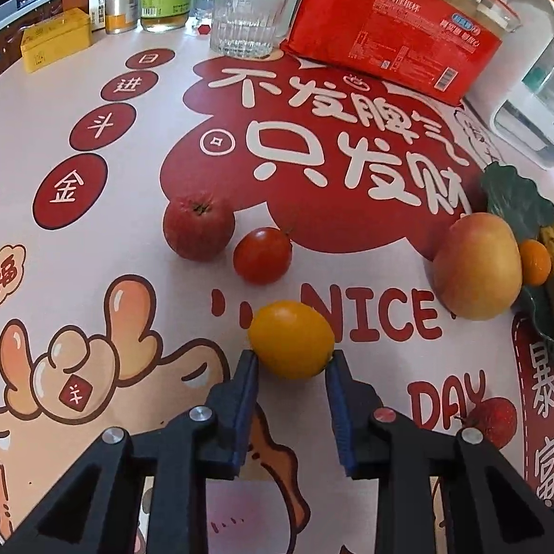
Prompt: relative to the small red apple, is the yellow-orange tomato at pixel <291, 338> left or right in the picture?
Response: right

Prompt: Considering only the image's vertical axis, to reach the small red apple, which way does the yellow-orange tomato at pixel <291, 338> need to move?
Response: up

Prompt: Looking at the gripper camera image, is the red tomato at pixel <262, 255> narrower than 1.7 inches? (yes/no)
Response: yes

